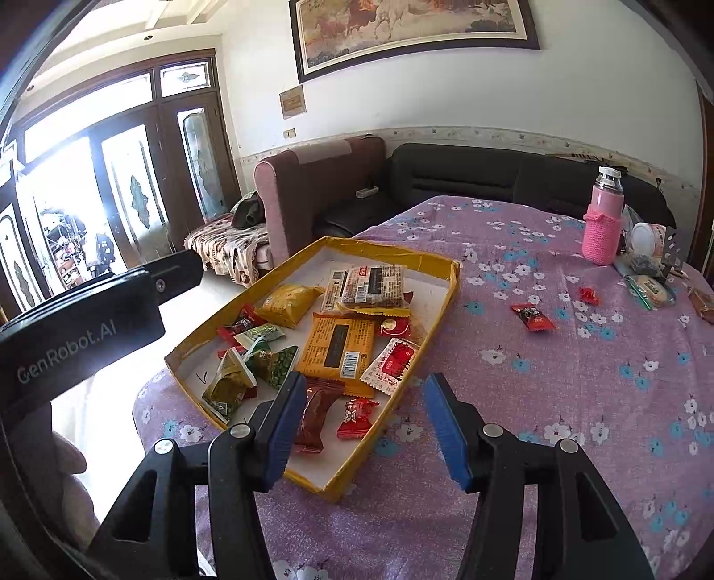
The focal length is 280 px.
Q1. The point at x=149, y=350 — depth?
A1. ~150 cm

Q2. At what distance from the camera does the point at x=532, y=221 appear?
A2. ~56 cm

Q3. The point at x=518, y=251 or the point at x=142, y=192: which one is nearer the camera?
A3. The point at x=518, y=251

